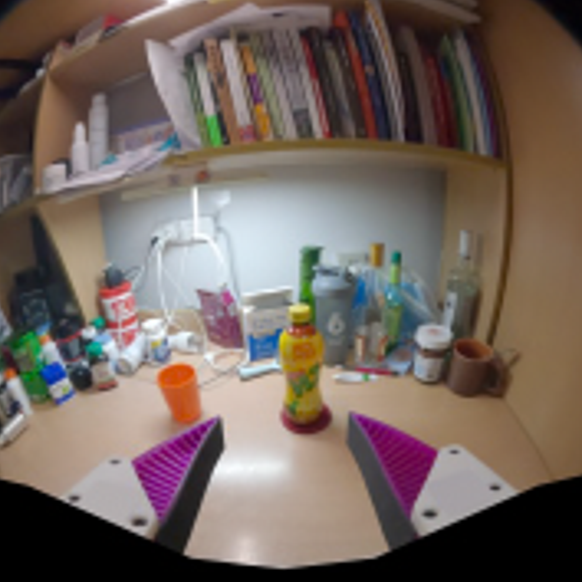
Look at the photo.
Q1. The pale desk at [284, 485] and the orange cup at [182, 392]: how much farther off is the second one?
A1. The gap is 9.7 centimeters.

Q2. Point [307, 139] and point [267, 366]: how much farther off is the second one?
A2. The gap is 21.4 centimeters.

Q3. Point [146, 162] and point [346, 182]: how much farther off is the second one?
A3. The gap is 41.5 centimeters.

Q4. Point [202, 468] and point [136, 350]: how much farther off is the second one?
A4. The gap is 53.0 centimeters.

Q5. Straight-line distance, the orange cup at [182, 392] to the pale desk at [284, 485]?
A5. Looks like 22.8 centimeters.

